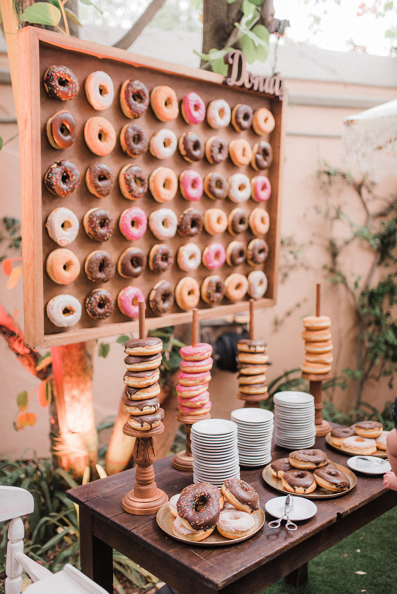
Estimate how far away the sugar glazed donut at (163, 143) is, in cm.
199.9
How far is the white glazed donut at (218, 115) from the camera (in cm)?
218.0
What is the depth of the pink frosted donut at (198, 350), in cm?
179.9
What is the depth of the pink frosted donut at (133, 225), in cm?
193.5
